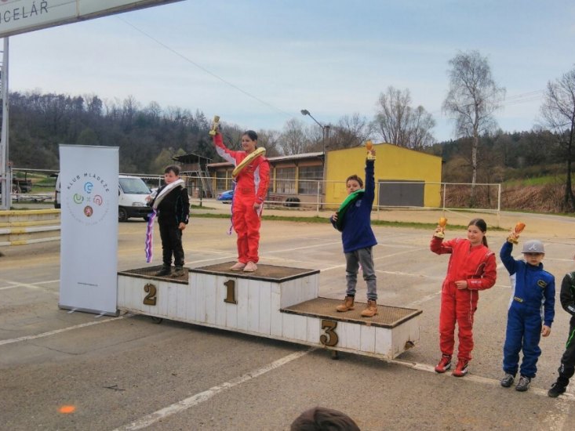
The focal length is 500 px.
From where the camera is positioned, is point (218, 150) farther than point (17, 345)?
Yes

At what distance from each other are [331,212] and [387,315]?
2891cm

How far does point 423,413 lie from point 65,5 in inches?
277

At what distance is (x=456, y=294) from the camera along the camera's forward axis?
4891 mm

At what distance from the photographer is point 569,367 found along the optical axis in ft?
14.4

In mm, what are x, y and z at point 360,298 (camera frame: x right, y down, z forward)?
(1232, 1412, 8415)

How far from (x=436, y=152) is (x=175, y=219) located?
3040 inches

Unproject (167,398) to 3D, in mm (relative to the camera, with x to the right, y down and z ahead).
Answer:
(-1027, 1566, 4247)

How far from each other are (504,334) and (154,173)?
7733 centimetres

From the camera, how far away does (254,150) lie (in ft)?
22.6

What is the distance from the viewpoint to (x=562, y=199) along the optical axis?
46246 mm

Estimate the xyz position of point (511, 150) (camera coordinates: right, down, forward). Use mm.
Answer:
(33985, -9961, 75870)

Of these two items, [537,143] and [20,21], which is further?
[537,143]

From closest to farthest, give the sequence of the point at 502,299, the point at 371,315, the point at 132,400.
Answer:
the point at 132,400
the point at 371,315
the point at 502,299

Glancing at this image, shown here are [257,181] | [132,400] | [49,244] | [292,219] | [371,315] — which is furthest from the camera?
[292,219]

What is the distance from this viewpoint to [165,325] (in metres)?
6.69

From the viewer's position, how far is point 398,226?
25.7 m

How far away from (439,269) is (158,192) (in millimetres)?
7609

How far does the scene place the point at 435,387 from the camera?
4.64m

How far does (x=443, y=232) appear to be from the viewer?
512cm

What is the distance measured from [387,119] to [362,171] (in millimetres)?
41702

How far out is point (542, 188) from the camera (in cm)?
5034
